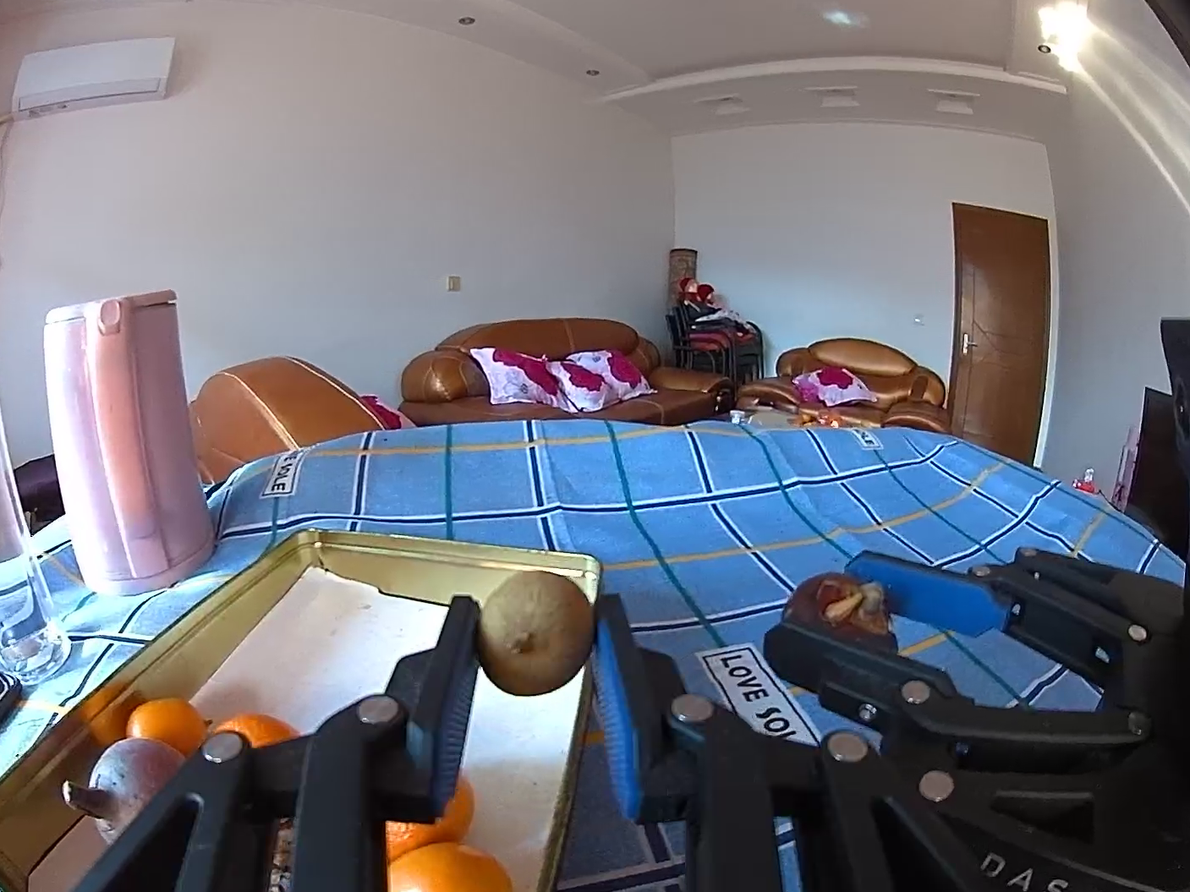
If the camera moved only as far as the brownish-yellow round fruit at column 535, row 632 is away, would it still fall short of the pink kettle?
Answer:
yes
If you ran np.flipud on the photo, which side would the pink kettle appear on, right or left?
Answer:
left
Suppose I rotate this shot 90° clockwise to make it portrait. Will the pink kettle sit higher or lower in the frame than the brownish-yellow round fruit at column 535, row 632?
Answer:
higher
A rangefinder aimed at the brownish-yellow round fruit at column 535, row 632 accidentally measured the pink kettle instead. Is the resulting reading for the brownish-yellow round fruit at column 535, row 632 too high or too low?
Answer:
too high
